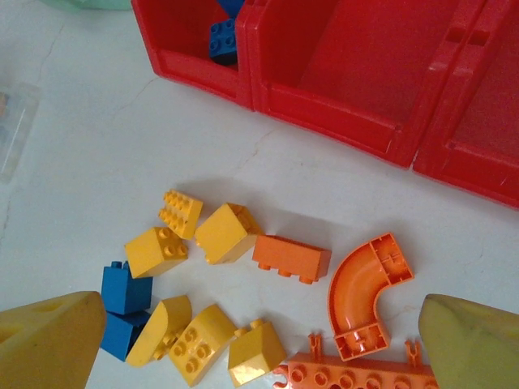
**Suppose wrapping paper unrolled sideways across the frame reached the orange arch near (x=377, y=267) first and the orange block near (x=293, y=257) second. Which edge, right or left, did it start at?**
right

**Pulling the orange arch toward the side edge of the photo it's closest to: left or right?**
right

